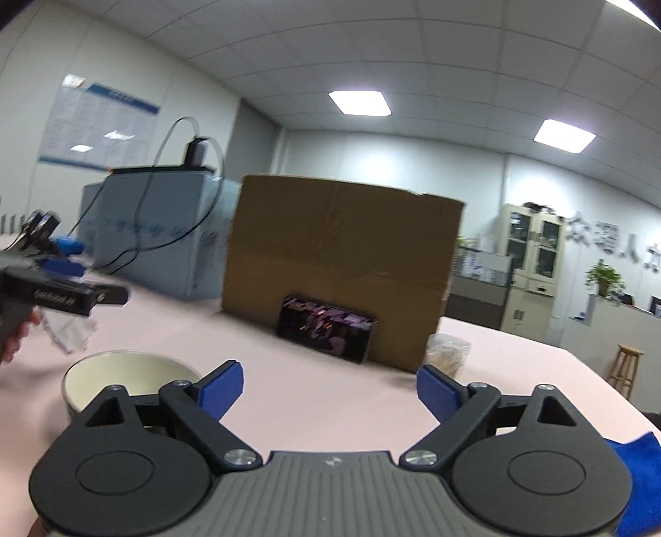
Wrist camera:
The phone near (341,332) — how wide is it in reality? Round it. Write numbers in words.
Eight centimetres.
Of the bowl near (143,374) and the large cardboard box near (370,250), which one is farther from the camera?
The large cardboard box.
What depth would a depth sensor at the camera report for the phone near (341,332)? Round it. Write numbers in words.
Fifty-one centimetres.
